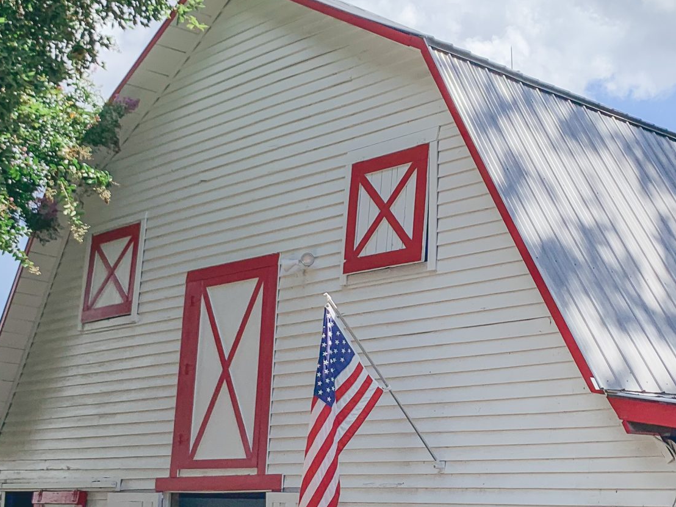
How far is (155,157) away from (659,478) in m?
8.46

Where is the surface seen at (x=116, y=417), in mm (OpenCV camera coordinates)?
(-2774, 2077, 13942)

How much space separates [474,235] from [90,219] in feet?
23.3

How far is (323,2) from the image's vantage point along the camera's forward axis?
11.7m

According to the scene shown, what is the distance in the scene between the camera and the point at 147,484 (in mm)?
13192

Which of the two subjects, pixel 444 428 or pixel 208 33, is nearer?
pixel 444 428

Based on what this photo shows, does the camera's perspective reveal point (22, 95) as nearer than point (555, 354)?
No

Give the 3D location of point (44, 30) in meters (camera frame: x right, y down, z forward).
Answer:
(-3.20, -2.46, 12.23)

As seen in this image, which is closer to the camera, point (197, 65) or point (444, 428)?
point (444, 428)

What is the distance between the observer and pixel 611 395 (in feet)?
25.0

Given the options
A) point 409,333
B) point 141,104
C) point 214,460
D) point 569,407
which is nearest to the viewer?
point 569,407

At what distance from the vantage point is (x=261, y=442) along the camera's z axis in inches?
459

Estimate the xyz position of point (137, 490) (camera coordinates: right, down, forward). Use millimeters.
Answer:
(-2396, 2866, 13261)

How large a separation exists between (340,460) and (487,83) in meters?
3.94

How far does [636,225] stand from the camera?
32.2 ft

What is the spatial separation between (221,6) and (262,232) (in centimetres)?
320

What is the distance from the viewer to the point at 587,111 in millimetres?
11071

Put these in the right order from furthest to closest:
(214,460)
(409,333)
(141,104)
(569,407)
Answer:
1. (141,104)
2. (214,460)
3. (409,333)
4. (569,407)

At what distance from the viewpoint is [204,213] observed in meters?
13.3

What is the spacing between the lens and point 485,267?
31.1ft

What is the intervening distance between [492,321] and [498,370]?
1.42 ft

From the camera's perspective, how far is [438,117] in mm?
10351

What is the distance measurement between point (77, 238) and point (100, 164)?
1.06 metres
